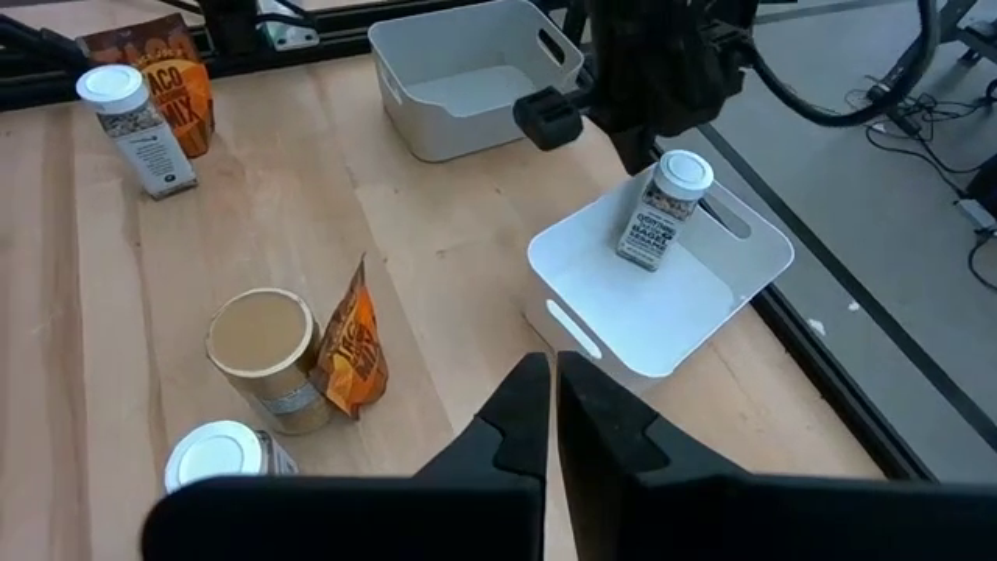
For the TCP to reach the white cap at x=112, y=88, what translation is needed in the TCP frame?
A. right: 30.8 centimeters; down: 6.2 centimeters; forward: 31.4 centimeters
B. left: 30.8 centimeters; up: 6.2 centimeters; forward: 31.4 centimeters
C. left: 30.8 centimeters; down: 6.2 centimeters; forward: 31.4 centimeters
D. right: 30.8 centimeters; up: 6.2 centimeters; forward: 31.4 centimeters
B

Advance the TCP 20 centimeters along its approach direction: would it remain short of the white-capped jar at x=679, y=181?
A. Yes
B. No
A

For alignment with the white-capped jar at x=679, y=181, is a left correction of the hand required?
A. Yes
B. No
B

